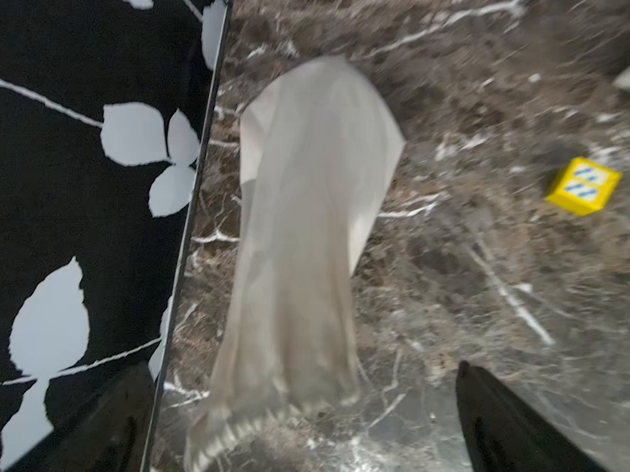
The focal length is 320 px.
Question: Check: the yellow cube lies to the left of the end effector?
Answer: no

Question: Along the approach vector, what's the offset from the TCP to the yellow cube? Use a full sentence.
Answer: The remaining forward travel before the fingers are even with the yellow cube is 15.1 cm.

